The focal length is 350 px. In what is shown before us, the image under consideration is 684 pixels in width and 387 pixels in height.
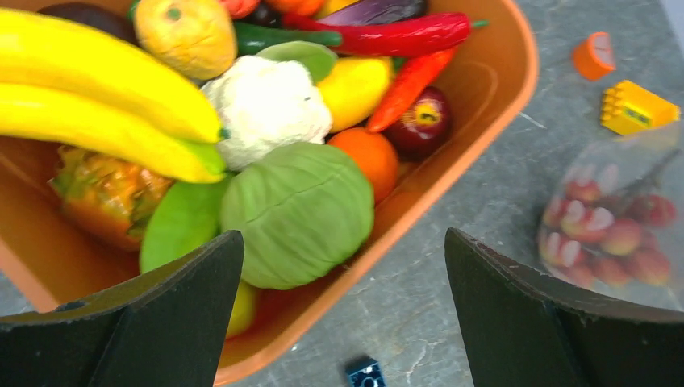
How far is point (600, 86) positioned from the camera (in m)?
0.53

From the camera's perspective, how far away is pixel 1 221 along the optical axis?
17.9 centimetres

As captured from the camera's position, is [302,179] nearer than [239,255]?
No

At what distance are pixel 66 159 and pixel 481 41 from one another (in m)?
0.35

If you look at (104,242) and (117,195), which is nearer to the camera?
(117,195)

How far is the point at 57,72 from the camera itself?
181 millimetres

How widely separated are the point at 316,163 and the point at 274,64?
4.37 inches

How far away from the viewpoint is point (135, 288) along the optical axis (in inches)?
3.39

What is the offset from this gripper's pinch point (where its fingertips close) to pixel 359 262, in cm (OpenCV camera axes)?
(0.9, 2.1, 5.7)

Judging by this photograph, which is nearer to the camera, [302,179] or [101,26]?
[302,179]

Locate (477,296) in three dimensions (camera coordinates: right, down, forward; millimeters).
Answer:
(42, 33, 111)

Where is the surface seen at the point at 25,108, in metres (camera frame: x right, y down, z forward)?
(-0.173, -0.046, 0.185)

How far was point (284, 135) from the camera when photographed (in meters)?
0.25

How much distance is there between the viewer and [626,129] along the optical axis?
1.655 feet

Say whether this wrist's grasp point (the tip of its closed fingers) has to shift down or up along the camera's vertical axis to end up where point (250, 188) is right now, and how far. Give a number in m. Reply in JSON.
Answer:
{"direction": "up", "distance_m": 0.022}

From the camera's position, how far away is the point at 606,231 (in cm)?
31.7

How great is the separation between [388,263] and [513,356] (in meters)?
0.30

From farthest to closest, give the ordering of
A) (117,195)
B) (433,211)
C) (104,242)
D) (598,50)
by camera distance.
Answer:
(598,50) → (433,211) → (104,242) → (117,195)

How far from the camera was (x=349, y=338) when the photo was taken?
1.170 feet

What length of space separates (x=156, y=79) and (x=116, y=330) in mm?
157

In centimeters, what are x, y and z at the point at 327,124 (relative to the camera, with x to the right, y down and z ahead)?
(-1.7, -5.7, 28.5)

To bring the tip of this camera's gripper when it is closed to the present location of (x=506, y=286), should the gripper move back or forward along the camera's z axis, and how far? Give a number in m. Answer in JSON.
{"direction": "back", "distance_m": 0.058}

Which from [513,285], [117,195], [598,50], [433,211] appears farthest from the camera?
[598,50]

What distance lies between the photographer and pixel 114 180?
22.6 centimetres

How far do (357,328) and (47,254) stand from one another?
267 millimetres

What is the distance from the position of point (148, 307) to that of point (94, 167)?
0.639 ft

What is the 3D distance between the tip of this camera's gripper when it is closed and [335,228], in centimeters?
3.9
